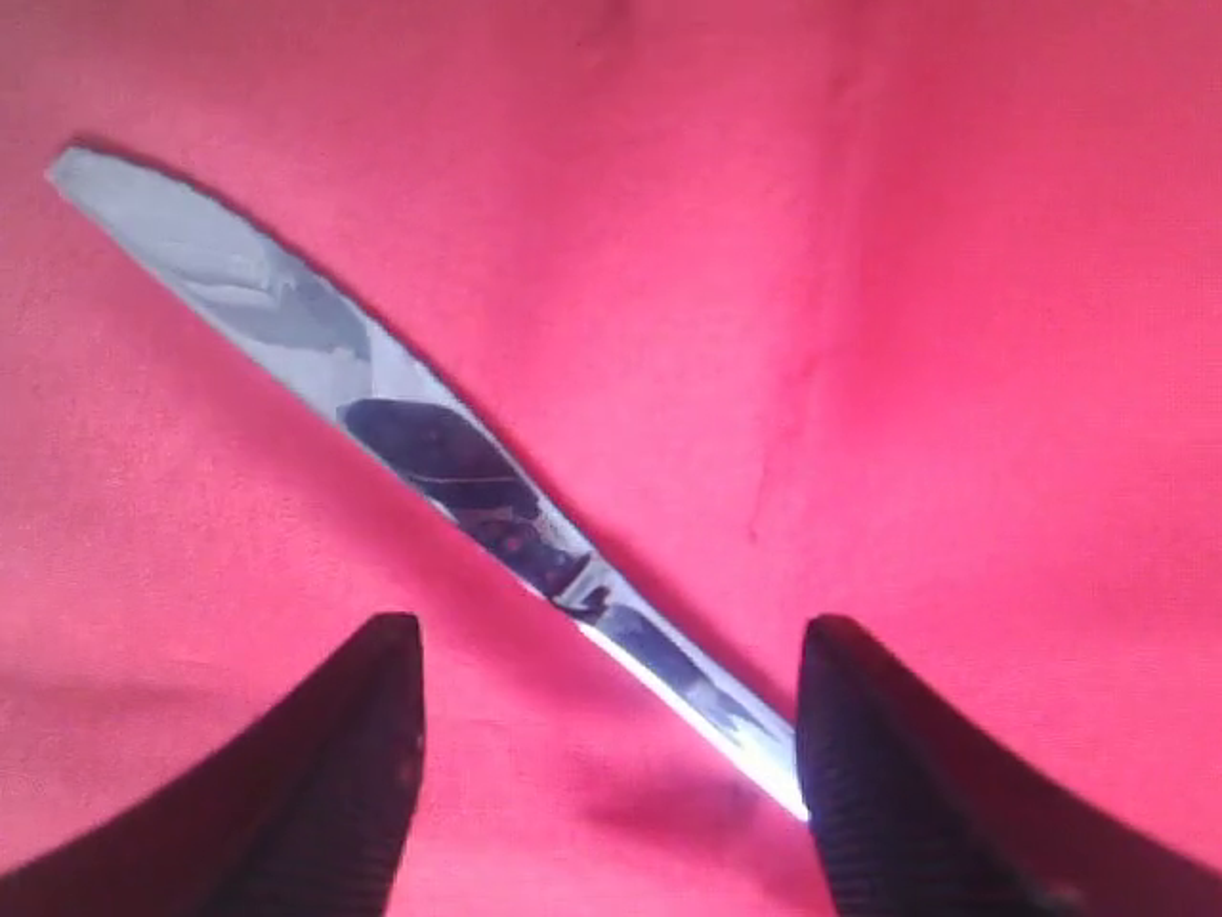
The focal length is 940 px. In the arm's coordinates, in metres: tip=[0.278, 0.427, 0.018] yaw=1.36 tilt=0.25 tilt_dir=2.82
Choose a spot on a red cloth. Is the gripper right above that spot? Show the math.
Red cloth: pixel (829, 291)
Where the gripper would land: (609, 613)
Error right in the image ≈ 0.034 m
Error up in the image ≈ 0.052 m
Image right, in the arm's axes = (cos(yaw), sin(yaw)) = (cos(1.36), sin(1.36)) = (0.209, 0.978)
Image up, in the arm's axes = (-sin(yaw), cos(yaw)) = (-0.978, 0.209)
Move = error right · image right + error up · image up = 0.034 · (0.209, 0.978) + 0.052 · (-0.978, 0.209) = (-0.044, 0.044) m
Goal = tip + move = (0.278, 0.427) + (-0.044, 0.044) = (0.234, 0.471) m
Length of the move = √((-0.044)² + 0.044²) = 0.062 m
Lined up (within 0.02 m)? 0.062 ≥ 0.02, so no
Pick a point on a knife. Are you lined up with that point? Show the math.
Knife: pixel (239, 277)
Where the gripper would land: (609, 613)
Error right in the image ≈ -0.057 m
Error up in the image ≈ 0.052 m
Image right, in the arm's axes = (cos(yaw), sin(yaw)) = (cos(1.36), sin(1.36)) = (0.209, 0.978)
Image up, in the arm's axes = (-sin(yaw), cos(yaw)) = (-0.978, 0.209)
Move = error right · image right + error up · image up = -0.057 · (0.209, 0.978) + 0.052 · (-0.978, 0.209) = (-0.063, -0.045) m
Goal = tip + move = (0.278, 0.427) + (-0.063, -0.045) = (0.215, 0.382) m
Length of the move = √((-0.063)² + (-0.045)²) = 0.077 m
Lined up (within 0.02 m)? 0.077 ≥ 0.02, so no
